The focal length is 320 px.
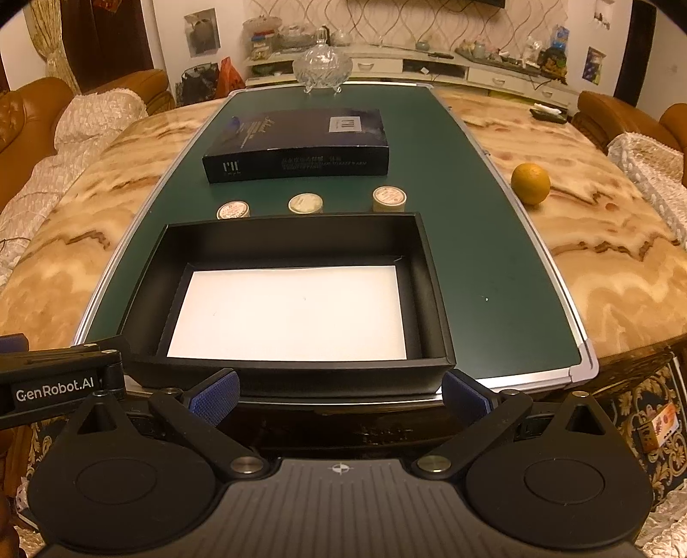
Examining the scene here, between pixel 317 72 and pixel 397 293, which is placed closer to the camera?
pixel 397 293

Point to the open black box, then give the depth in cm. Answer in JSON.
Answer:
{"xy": [145, 274], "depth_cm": 26.0}

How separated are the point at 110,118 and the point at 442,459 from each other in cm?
162.6

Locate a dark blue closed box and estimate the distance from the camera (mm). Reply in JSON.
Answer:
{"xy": [300, 142], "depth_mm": 416}

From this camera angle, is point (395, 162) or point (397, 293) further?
point (395, 162)

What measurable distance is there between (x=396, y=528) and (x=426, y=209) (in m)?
0.39

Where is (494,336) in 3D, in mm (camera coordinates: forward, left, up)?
(279, -146, -39)

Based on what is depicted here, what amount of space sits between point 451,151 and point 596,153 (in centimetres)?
53.2

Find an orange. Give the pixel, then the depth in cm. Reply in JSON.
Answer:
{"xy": [530, 183], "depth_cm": 38.8}

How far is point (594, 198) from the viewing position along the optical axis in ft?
1.49

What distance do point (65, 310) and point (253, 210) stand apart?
30.6cm

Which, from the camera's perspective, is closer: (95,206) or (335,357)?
(335,357)

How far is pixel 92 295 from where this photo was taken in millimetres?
314

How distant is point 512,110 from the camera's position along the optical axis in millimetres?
714

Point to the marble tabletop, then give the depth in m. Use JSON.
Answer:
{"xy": [601, 257], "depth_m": 0.360}

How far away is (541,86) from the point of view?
157.3 centimetres

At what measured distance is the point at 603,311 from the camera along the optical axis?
30.3cm

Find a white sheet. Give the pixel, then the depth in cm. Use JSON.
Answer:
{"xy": [292, 313], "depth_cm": 30.0}

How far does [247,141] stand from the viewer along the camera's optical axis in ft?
1.40

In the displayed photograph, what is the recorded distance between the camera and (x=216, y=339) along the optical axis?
0.28m

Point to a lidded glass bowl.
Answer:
[322, 69]

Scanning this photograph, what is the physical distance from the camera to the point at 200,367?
20.9cm

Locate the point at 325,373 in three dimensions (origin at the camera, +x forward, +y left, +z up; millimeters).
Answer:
(211, 10, -52)
